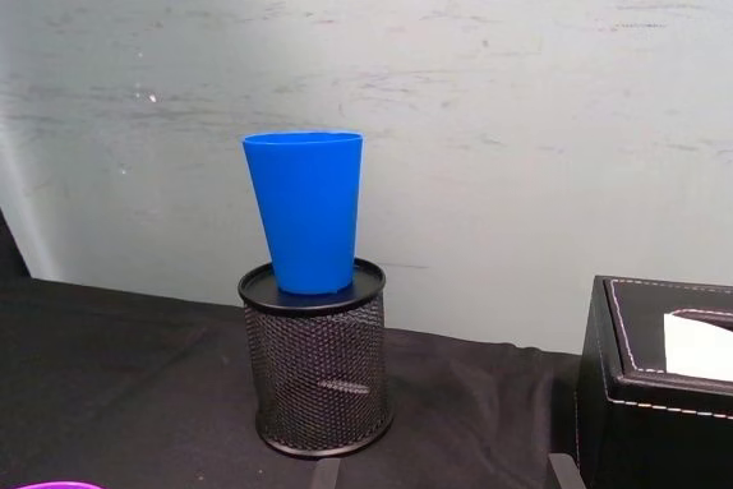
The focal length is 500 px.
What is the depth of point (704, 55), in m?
0.552
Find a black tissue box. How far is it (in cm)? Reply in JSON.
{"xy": [717, 456], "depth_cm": 19.5}
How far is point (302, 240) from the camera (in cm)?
26.0
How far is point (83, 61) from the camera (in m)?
0.761
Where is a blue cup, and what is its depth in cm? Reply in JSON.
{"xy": [304, 173], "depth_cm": 24.1}
